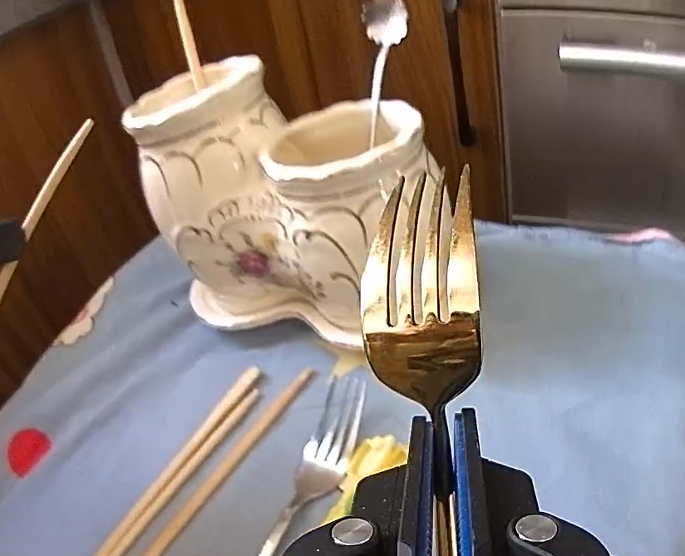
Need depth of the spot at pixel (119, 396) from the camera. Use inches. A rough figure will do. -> Looks like 12 inches.
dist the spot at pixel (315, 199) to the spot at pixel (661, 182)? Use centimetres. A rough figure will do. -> Somewhere around 35 centimetres.
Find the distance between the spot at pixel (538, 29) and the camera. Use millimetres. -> The depth is 366 millimetres.
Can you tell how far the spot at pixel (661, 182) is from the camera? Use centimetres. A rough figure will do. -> 40 centimetres or so.
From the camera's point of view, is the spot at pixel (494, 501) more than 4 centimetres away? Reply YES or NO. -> YES
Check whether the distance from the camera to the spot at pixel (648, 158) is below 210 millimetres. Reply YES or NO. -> NO
